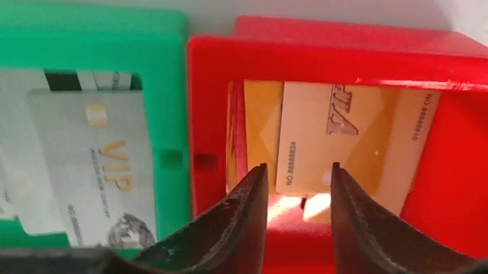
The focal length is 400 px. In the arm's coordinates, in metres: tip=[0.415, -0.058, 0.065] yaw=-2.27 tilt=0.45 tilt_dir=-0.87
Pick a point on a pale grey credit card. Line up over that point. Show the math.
Pale grey credit card: pixel (90, 124)
Where the gripper would land: (290, 122)
Error right in the picture ≈ -0.090 m
Error up in the picture ≈ 0.003 m
Picture right, in the arm's axes = (cos(yaw), sin(yaw)) = (cos(-2.27), sin(-2.27)) = (-0.644, -0.765)
Picture up, in the arm's axes = (-sin(yaw), cos(yaw)) = (0.765, -0.644)
Move = error right * picture right + error up * picture up = -0.090 * (-0.644, -0.765) + 0.003 * (0.765, -0.644) = (0.060, 0.067) m
Goal = tip + move = (0.415, -0.058) + (0.060, 0.067) = (0.475, 0.009) m
Length of the move = sqrt(0.060^2 + 0.067^2) = 0.090 m
Lined up before moving (within 0.02 m)? 0.090 >= 0.02, so no
